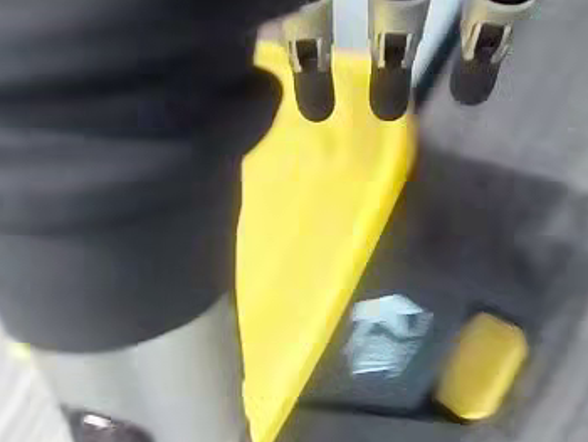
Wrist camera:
> Could you estimate how far point (299, 47) is from the camera?
A: 0.09 m
B: 0.05 m
C: 0.16 m
C: 0.16 m
> When you look at this picture and think about how far things are from the camera, which would you say is nearer, point (51, 115) or point (313, 47)?
A: point (51, 115)
B: point (313, 47)
A: point (51, 115)
> Compute the depth of point (34, 12) in camera coordinates.
A: 0.04 m
B: 0.02 m
C: 0.03 m
A: 0.04 m
> Of point (46, 32) and point (63, 320), which is a longer way from the camera?
A: point (63, 320)
B: point (46, 32)
A: point (63, 320)
> For the log: distance between point (313, 47) and point (34, 12)?
A: 0.04 m
B: 0.07 m
C: 0.13 m
C: 0.13 m
> Compute the depth of point (165, 263) in camera coordinates.
A: 0.20 m
B: 0.34 m
C: 0.11 m
D: 0.07 m
D: 0.07 m
> Distance, point (299, 47) to point (51, 115)?
A: 0.25 m
B: 0.12 m
B: 0.12 m
